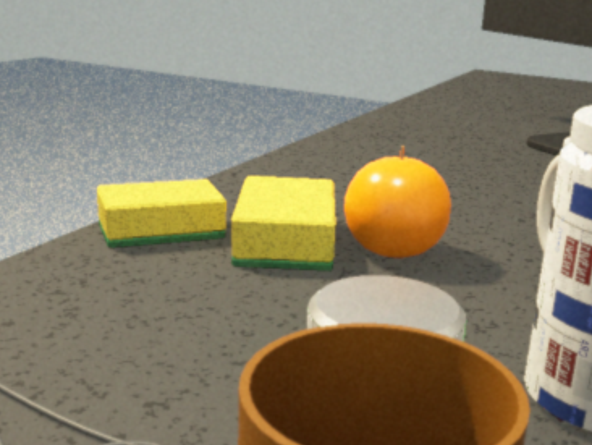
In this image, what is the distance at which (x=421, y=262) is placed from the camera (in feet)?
1.883

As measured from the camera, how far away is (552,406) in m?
0.373

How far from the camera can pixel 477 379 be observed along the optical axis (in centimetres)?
26.2

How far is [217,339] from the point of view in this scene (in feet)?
1.476

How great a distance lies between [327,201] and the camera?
0.586 m

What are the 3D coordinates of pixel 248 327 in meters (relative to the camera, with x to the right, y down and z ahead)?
(-0.028, 0.062, 0.465)

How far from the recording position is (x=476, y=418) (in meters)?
0.266

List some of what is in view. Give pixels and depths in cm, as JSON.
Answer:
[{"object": "sponge", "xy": [283, 224], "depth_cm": 54.1}]

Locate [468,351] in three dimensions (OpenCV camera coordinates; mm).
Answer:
(59, 44, 264)

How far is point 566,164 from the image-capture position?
1.157 feet

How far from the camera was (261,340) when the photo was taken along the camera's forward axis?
450mm
